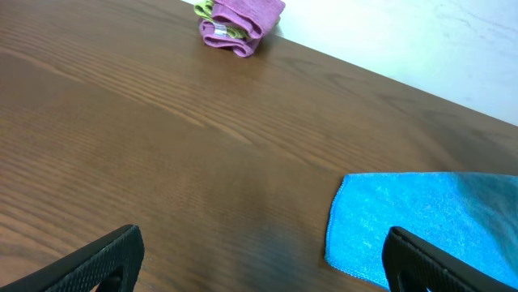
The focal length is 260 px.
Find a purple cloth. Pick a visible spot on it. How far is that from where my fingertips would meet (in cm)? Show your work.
Where the fingertips would meet: pixel (258, 239), depth: about 9.5 cm
Purple cloth: pixel (254, 15), depth: about 41.6 cm
Forward = object depth - fingertip depth = 41.6 - 9.5 = 32.1 cm
Right of the fingertips: about -1.0 cm
Down from the fingertips: about -24.2 cm
Total distance = sqrt(forward^2 + right^2 + down^2) = sqrt(32.1^2 + (-1.0)^2 + (-24.2)^2) = 40.2 cm
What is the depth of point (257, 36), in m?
0.428
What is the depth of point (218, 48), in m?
0.471
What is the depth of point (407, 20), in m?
0.518
